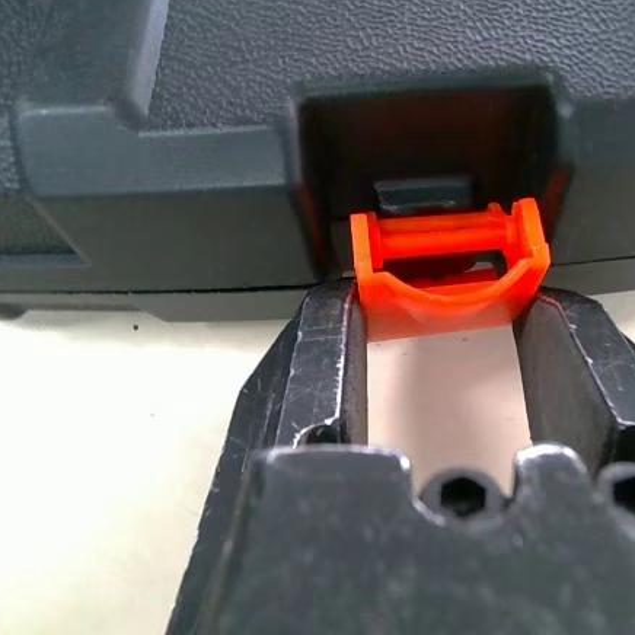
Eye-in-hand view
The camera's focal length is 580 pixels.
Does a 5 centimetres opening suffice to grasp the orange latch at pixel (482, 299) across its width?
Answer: yes
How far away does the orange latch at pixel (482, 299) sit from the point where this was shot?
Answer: About 8.9 centimetres from the camera.
